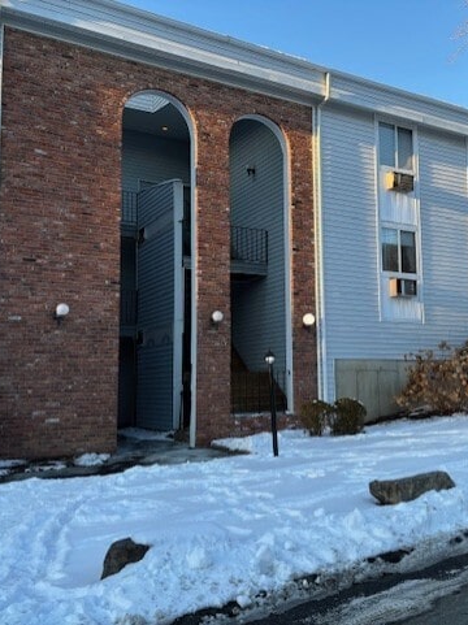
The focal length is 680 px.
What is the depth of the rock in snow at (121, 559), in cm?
467.6
